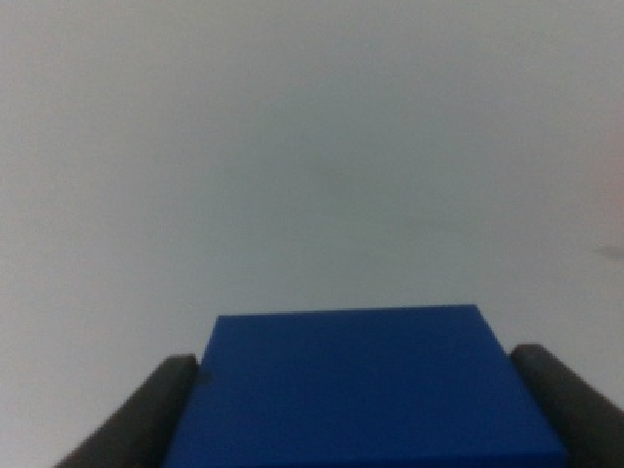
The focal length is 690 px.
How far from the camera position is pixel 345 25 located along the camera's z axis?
250 millimetres

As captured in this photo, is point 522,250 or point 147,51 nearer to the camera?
point 147,51

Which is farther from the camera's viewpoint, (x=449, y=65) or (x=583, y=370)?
(x=583, y=370)

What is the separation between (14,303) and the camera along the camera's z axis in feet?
0.873

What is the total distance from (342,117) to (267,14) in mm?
45

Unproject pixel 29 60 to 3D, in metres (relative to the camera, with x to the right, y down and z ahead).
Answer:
(-0.098, -0.060, 0.248)

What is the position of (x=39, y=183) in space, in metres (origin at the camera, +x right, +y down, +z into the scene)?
(-0.098, -0.018, 0.257)

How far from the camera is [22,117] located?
0.827 feet

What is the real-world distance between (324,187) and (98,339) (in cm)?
10.4

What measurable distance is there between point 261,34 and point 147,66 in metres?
0.042

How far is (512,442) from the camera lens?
0.091 meters

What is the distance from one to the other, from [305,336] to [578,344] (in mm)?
192

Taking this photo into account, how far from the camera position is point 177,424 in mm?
101

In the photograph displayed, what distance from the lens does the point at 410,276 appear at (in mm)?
270

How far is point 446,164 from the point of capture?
0.858 feet

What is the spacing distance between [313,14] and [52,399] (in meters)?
0.176

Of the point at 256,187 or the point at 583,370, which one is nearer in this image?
the point at 256,187

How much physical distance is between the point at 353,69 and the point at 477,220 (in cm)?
7.5

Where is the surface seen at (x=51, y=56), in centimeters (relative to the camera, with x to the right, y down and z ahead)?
(-9.1, -6.2, 24.8)

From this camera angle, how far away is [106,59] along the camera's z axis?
0.249 meters

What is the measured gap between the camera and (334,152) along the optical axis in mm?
259
